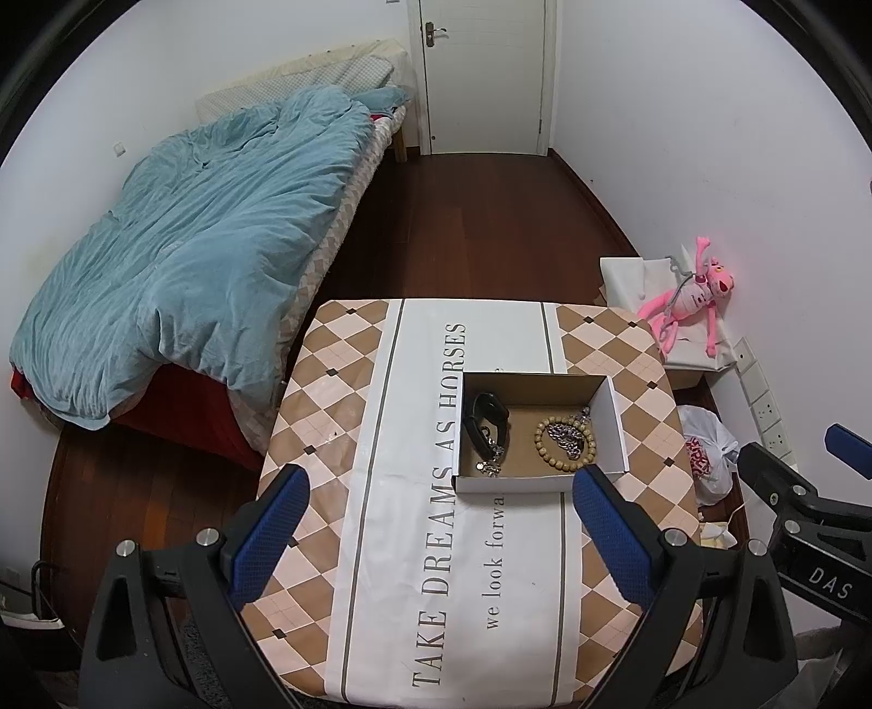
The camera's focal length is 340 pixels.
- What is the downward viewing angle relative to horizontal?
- 52 degrees
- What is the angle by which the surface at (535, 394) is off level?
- 88 degrees
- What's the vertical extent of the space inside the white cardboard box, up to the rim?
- 0.07 meters
